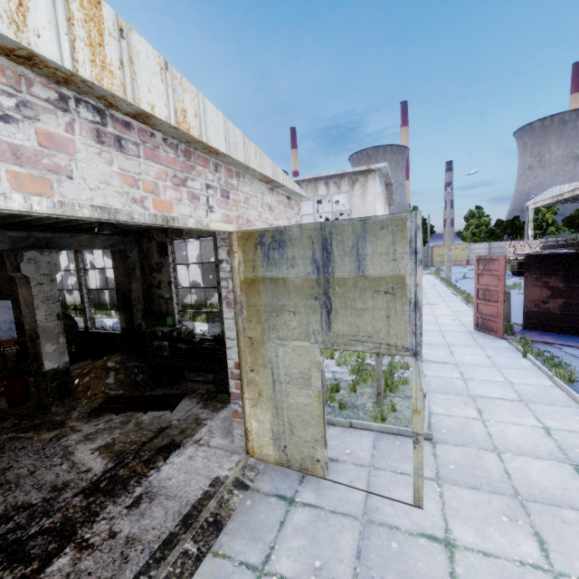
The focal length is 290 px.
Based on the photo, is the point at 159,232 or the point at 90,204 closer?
the point at 90,204

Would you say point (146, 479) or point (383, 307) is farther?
point (146, 479)

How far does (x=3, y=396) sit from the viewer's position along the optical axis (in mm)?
8086

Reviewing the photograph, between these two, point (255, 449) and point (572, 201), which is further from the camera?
point (572, 201)

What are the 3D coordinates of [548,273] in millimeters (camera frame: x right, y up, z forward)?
(9492, 580, 10602)

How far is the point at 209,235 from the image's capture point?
28.7 ft

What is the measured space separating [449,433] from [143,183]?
6476mm

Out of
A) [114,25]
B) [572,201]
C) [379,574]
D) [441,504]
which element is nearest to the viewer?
[114,25]

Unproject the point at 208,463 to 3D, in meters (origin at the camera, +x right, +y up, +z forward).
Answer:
(-1.38, -2.97, 4.94)

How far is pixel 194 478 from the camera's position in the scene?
4633 mm

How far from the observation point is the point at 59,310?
7.23 m

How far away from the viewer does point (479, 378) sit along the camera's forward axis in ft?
25.2

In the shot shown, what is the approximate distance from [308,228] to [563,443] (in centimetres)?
583

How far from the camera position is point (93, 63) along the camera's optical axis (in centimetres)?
232

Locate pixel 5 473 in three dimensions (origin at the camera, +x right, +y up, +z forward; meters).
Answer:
(-4.89, -3.17, 4.99)

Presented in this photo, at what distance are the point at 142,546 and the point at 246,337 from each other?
2864 millimetres

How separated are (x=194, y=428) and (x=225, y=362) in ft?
5.89

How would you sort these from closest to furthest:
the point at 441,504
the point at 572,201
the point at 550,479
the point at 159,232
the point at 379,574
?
1. the point at 379,574
2. the point at 441,504
3. the point at 550,479
4. the point at 159,232
5. the point at 572,201

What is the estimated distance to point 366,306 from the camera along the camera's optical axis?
12.4 feet

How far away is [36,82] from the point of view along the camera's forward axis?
7.11ft

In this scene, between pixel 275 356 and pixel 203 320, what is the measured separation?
13.0 metres

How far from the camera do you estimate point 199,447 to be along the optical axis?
5.39 metres

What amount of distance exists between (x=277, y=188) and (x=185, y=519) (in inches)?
234
